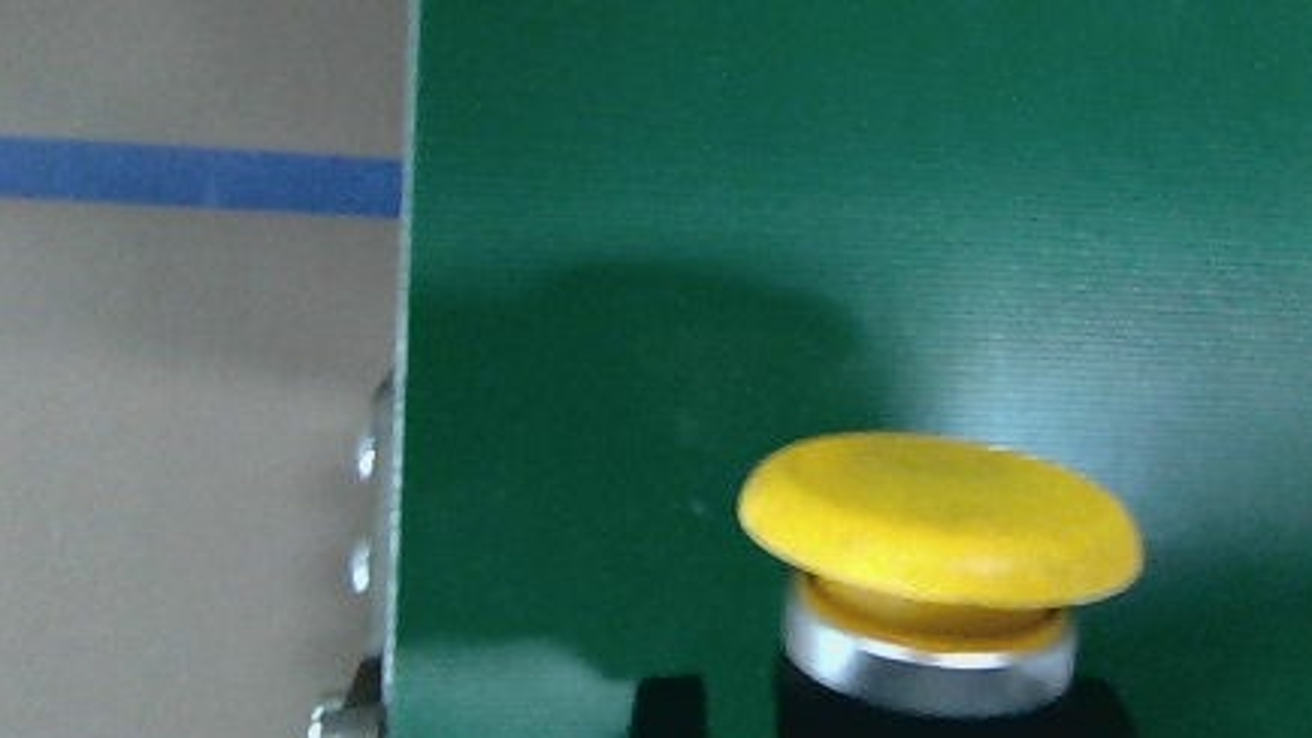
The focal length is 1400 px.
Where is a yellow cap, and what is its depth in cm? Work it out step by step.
Position in the image: (941, 542)
Endpoints: (743, 523), (1141, 553)
Size in the image = sqrt((1141 - 743)^2 + (553 - 523)^2) = 399 px
Real size ≈ 4.1 cm
Depth = focal length * real size / size in the image = 1400 * 4.1 / 399 = 14.4 cm
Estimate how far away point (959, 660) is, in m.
0.13
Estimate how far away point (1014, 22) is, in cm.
18.0
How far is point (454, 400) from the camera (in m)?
0.18
